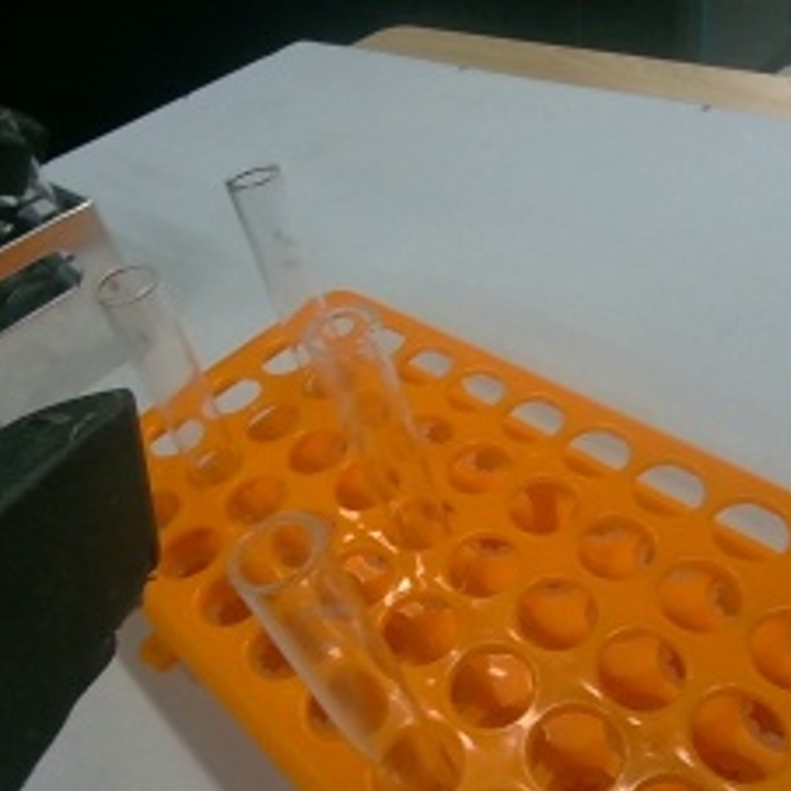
If the robot picked up the test tube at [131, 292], which horizontal direction would it need to carry it to reach the orange rack at [687, 663]? Return JSON. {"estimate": "right"}
Given the test tube, is the orange rack at [687, 663] down or up from it in the picture? Return JSON. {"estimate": "down"}
width of the test tube less than 3 cm? Return JSON. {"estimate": true}
